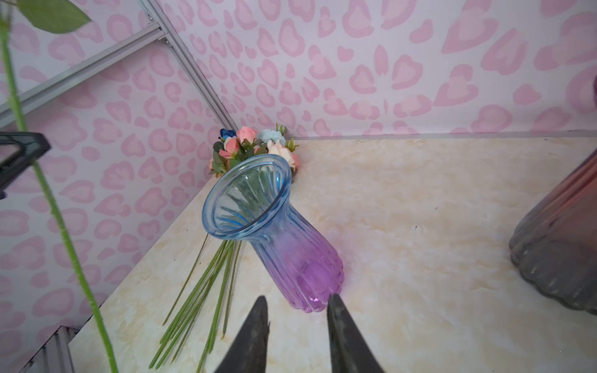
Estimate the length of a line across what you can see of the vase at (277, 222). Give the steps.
True span ≈ 22.3 cm
Endpoints: (223, 175), (343, 280)
Span in pixels = √((343 − 223)² + (280 − 175)²) = 159 px
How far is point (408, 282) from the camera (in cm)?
29.6
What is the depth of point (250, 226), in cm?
17.4
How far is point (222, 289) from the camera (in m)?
0.405
